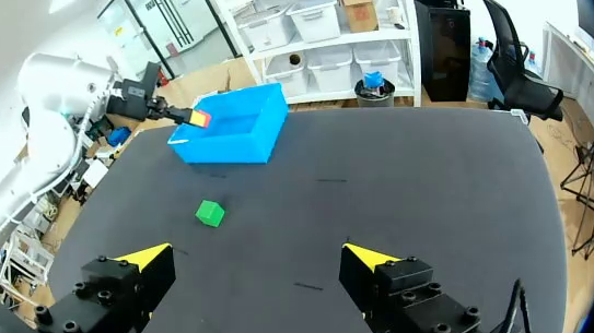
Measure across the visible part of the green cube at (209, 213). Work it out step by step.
Physical span ≈ 4.7 cm
Endpoints: (197, 209), (224, 218)
Apparent span = √((224 - 197)² + (218 - 209)²) = 28 px
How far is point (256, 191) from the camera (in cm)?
38.3
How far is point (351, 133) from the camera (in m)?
0.389
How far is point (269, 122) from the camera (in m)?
0.420
